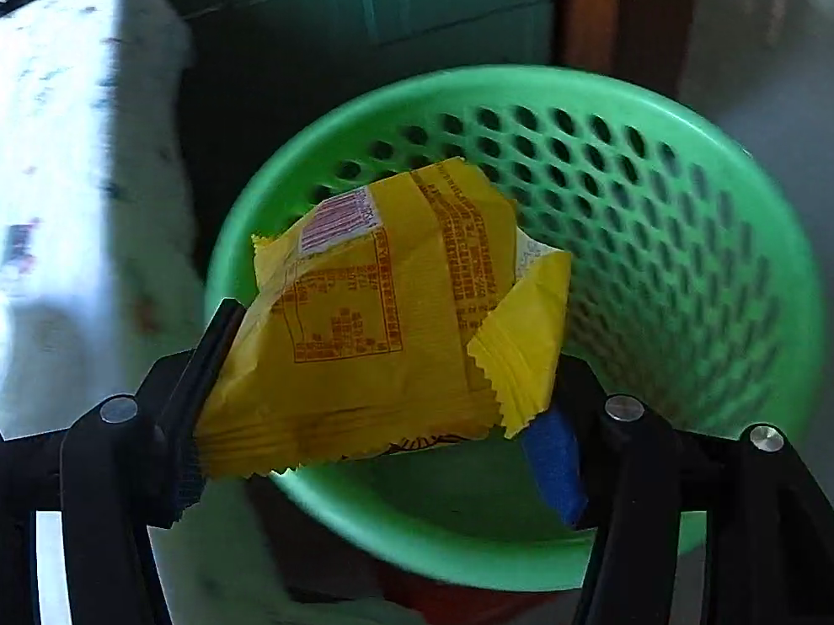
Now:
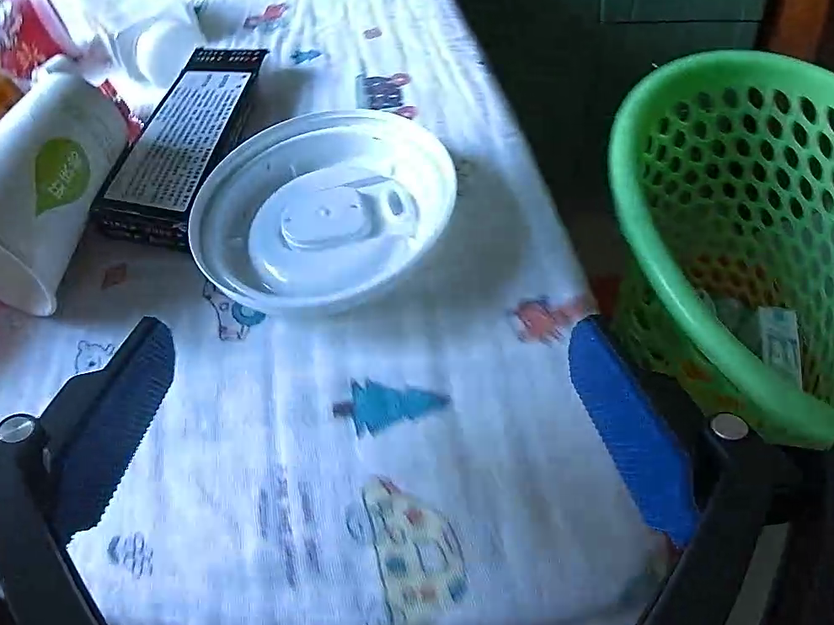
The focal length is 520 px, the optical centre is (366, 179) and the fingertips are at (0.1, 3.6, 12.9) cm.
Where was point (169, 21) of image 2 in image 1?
out of view
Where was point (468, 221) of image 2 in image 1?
[45, 380]
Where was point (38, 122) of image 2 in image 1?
out of view
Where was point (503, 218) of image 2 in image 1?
[76, 370]
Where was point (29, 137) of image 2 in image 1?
out of view
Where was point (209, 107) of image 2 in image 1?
out of view
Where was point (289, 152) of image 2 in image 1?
out of view
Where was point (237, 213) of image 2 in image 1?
out of view
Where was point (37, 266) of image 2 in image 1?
out of view
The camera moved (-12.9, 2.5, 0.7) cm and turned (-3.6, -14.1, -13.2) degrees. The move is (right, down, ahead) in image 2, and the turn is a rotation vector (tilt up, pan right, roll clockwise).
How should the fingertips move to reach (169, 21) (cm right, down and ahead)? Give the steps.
Match in image 1: out of view, so can't triangulate
Estimated depth ≈ 26.6 cm
Right of the camera ≈ -11.0 cm
Down from the camera ≈ -8.8 cm
Offset = (right, down, depth) - fingertips = (-11.0, -8.8, 26.6) - (0.1, 3.6, 12.9) = (-11.1, -12.4, 13.7) cm
Between the fingers? no
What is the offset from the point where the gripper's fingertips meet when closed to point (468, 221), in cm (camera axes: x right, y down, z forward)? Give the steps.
Match in image 1: (45, 380)
Lens distortion: too large to triangulate
Estimated depth ≈ 18.4 cm
Right of the camera = (x - centre x) · depth / focal length = (468 - 366) · 18.4 / 520 = 3.6 cm
Down from the camera = (y - centre y) · depth / focal length = (221 - 179) · 18.4 / 520 = 1.5 cm
Offset = (right, down, depth) - fingertips = (3.6, 1.5, 18.4) - (0.1, 3.6, 12.9) = (3.5, -2.1, 5.5) cm
Between the fingers? no
